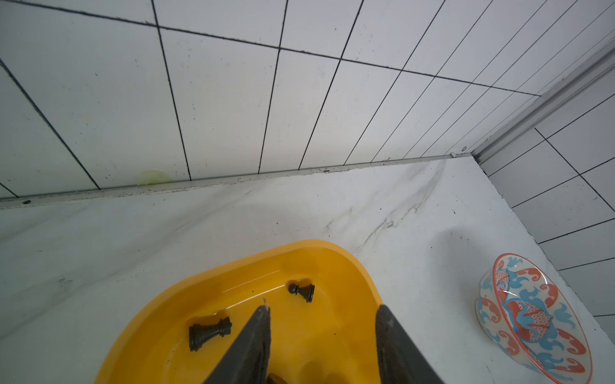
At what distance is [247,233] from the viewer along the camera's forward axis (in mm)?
216

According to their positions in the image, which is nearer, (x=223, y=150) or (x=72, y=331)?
(x=72, y=331)

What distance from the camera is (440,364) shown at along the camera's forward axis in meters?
0.218

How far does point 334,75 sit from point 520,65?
28.8 centimetres

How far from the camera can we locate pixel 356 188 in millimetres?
298

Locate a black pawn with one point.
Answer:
(301, 292)

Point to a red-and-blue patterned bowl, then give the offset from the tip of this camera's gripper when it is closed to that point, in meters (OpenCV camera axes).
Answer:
(532, 319), offset (0.261, 0.094, 0.168)

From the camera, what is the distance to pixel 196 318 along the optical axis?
0.526 ft

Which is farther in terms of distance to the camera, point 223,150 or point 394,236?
point 394,236

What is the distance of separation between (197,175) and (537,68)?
48.7 centimetres

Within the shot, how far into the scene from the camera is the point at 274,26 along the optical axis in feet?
0.509

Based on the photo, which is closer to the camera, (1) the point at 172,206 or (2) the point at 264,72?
(2) the point at 264,72

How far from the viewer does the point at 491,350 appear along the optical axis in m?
0.246

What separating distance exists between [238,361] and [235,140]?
199mm

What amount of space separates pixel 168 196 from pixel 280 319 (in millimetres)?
151

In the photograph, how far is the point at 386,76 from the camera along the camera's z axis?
23.2 centimetres

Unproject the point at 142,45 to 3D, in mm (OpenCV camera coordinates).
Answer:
(-112, -88, 137)

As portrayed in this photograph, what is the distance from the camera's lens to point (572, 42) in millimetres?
297

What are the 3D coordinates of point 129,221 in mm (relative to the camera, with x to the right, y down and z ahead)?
(-163, 23, 187)
